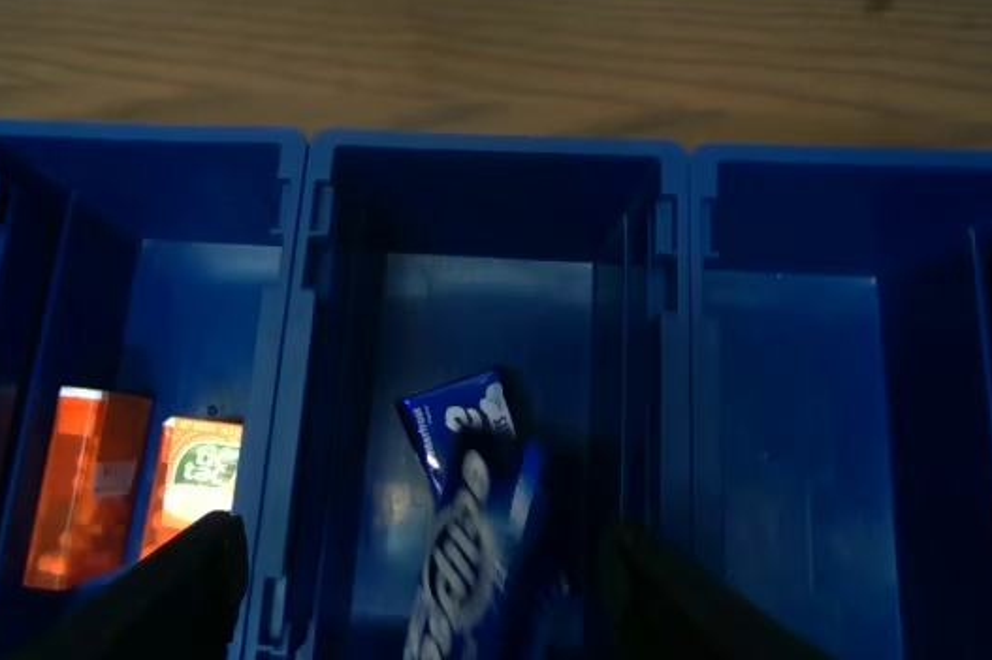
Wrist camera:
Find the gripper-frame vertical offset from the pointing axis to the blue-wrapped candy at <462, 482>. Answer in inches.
Move 2 in down.
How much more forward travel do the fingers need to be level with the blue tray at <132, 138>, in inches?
About 4 in along the axis.
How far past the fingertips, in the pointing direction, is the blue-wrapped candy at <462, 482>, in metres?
0.07 m.
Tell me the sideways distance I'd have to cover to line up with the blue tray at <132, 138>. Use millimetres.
87 mm left, more or less.
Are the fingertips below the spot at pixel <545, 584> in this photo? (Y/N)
N.
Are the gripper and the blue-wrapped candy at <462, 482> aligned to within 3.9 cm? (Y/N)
N
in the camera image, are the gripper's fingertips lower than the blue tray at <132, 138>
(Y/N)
Y.
